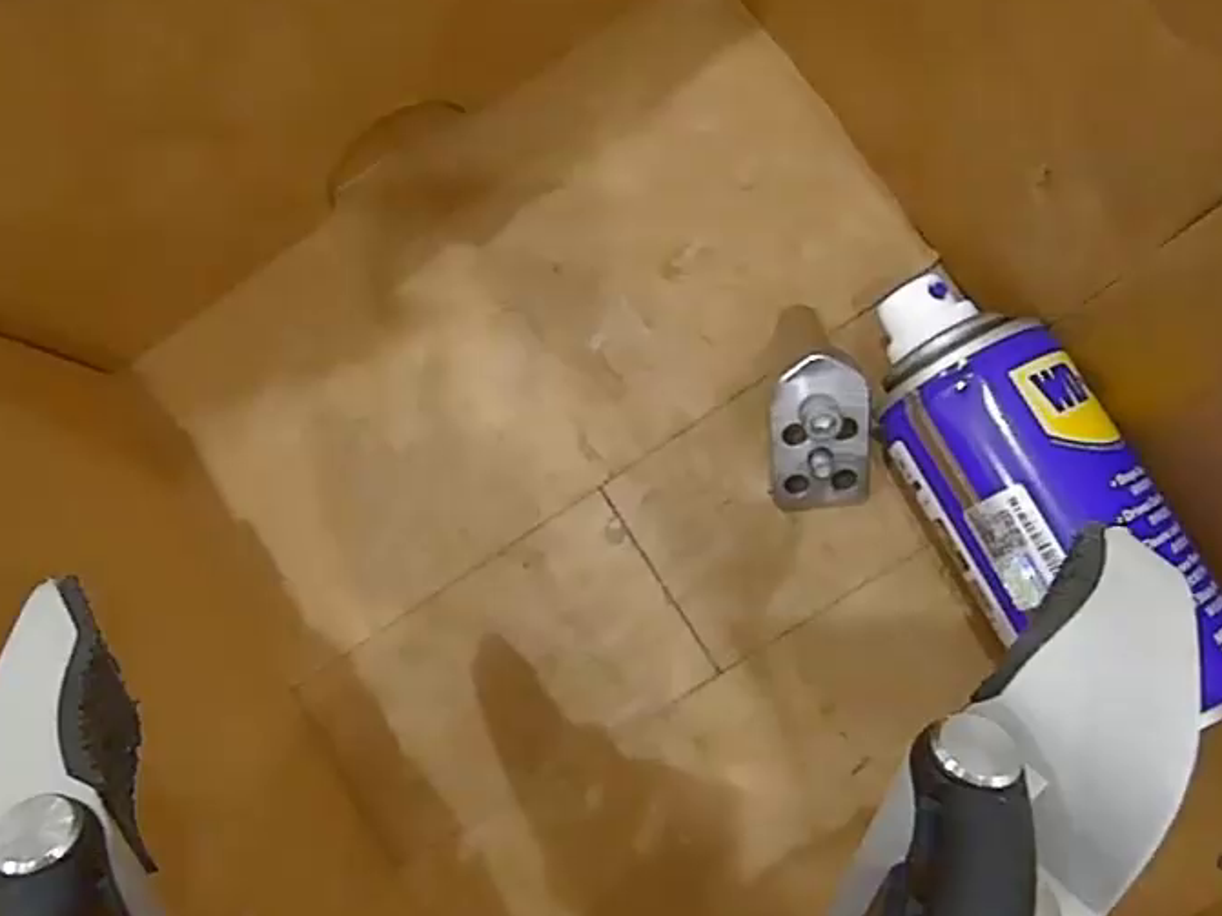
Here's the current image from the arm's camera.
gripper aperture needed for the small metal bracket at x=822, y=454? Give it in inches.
It's about 1.0 in across.

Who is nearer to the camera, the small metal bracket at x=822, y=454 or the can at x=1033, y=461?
Should be the can.

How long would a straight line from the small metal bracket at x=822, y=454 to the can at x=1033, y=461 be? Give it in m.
Straight line: 0.050 m.

